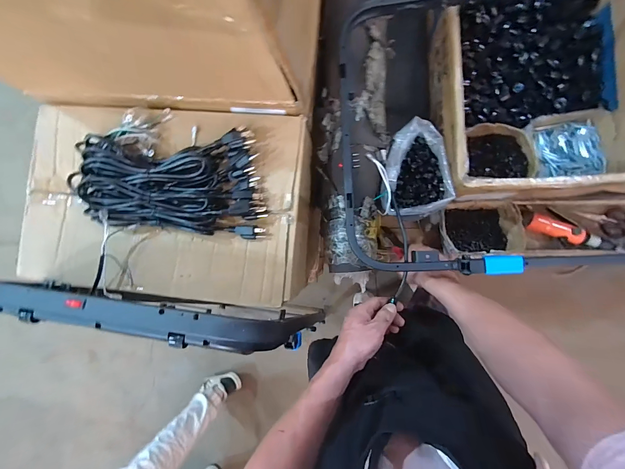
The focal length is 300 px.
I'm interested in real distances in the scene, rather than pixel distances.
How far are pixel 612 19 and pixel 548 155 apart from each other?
0.279m

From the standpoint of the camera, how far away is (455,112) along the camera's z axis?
552 millimetres

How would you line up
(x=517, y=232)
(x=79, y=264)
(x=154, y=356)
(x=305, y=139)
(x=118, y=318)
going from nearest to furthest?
(x=118, y=318), (x=305, y=139), (x=79, y=264), (x=517, y=232), (x=154, y=356)

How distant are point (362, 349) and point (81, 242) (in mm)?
568

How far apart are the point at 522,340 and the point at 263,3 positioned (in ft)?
1.643

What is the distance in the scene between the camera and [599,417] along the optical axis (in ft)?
0.987

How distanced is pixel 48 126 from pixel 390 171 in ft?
2.198

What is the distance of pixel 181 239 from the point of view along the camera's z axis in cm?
55.7

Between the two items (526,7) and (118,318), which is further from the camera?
(526,7)

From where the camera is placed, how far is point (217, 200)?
53.6 cm

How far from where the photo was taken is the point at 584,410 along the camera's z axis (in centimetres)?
31.3

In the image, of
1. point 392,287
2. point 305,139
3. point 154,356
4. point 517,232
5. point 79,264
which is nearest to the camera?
point 305,139

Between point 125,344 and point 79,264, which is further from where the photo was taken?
point 125,344

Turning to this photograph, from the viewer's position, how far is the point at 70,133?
578 millimetres

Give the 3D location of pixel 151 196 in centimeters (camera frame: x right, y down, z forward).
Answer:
(-27.4, -6.5, 50.4)

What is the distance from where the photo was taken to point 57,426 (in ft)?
5.180

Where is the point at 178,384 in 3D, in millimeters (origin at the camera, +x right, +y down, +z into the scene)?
(-678, 763, 1508)

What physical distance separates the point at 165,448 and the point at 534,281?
1786 mm

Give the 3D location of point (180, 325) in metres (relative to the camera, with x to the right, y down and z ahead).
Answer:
(-0.177, 0.122, 0.399)

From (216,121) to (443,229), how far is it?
1.729ft

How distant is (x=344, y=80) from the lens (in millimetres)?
534

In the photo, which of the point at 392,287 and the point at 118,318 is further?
the point at 392,287

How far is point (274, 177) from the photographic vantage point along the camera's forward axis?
53.7cm
